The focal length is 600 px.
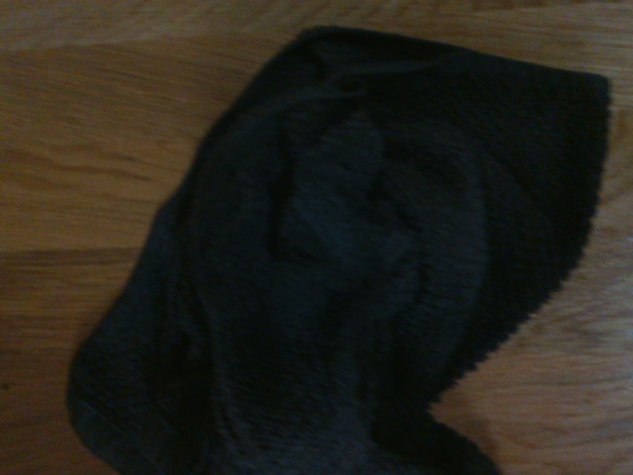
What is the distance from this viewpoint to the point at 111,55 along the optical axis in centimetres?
29.4

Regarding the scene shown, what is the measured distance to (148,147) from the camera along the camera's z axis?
0.29m

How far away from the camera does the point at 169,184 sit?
0.938 ft

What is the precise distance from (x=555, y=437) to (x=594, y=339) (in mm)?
50

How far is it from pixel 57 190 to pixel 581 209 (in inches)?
9.72

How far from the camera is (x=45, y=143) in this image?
291 mm

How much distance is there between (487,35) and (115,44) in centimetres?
17.7

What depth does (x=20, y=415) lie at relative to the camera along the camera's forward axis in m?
0.29

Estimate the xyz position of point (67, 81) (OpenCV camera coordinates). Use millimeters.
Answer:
(-121, -73, 294)

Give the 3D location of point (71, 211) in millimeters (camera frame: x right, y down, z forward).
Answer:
(-116, -10, 285)

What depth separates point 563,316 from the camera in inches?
11.21

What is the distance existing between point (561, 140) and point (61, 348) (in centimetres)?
25.5

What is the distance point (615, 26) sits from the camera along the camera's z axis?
0.28 m

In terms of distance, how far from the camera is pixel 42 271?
0.29 m

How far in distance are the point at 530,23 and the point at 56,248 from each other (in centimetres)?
24.4

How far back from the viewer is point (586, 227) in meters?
0.28

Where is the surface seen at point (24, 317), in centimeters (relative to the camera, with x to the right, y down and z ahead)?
(-13.8, 4.0, 28.4)

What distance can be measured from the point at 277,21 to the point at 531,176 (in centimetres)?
14.2
